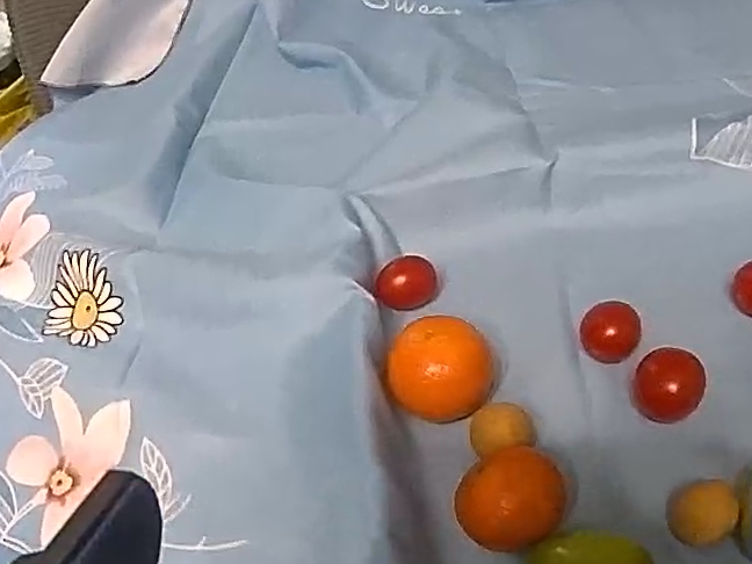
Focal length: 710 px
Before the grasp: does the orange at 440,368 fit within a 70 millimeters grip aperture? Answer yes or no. yes
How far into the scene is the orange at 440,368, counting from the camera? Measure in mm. approx. 290 millimeters
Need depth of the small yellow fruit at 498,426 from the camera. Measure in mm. approx. 279 millimeters
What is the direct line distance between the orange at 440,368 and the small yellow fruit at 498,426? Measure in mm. approx. 34 millimeters
